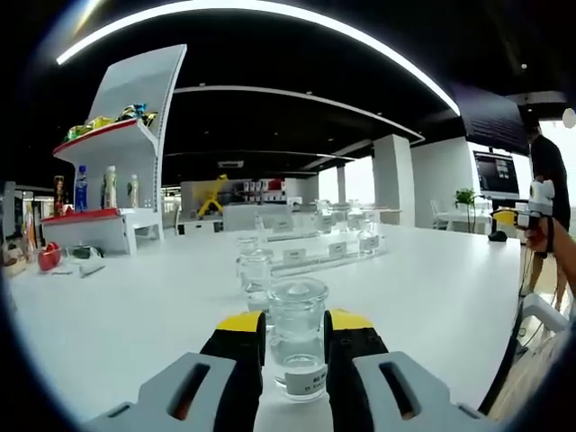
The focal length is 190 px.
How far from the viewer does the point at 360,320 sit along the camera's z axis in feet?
0.27

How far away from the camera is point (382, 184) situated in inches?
173.00

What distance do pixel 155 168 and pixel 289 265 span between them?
2.957 ft

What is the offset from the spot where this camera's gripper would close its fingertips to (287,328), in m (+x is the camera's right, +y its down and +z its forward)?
(-0.001, 0.016, -0.022)

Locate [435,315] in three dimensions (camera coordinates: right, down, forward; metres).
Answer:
(0.180, 0.123, 0.170)

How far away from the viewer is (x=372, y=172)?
488.9 centimetres

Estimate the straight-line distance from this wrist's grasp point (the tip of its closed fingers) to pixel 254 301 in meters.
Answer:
0.09

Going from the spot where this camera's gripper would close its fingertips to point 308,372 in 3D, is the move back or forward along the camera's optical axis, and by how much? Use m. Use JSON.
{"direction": "back", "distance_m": 0.035}

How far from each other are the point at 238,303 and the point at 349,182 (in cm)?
579.0

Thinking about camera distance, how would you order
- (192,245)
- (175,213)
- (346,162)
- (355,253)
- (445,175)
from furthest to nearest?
1. (346,162)
2. (445,175)
3. (175,213)
4. (192,245)
5. (355,253)

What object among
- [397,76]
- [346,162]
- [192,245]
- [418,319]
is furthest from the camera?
[346,162]

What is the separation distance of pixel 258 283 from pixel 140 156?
3.333ft

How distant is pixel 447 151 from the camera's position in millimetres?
3507

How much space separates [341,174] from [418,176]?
2.40 m

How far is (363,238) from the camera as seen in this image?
1.566 feet

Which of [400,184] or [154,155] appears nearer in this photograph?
[154,155]

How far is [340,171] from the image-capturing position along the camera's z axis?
18.506ft

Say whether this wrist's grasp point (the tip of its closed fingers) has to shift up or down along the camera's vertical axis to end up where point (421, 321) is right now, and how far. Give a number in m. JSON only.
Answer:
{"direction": "down", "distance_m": 0.074}

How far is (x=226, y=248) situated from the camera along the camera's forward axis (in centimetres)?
65.5

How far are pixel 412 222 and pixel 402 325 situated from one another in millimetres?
4830

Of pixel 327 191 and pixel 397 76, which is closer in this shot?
pixel 397 76

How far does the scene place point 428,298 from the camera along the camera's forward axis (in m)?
0.21

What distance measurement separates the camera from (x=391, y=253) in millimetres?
490

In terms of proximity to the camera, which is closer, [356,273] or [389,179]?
[356,273]

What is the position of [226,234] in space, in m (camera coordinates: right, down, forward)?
(-0.388, 0.088, 1.041)

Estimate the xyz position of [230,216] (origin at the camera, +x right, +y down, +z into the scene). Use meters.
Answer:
(-0.405, -0.017, 1.173)

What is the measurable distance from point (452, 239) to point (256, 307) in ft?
2.43
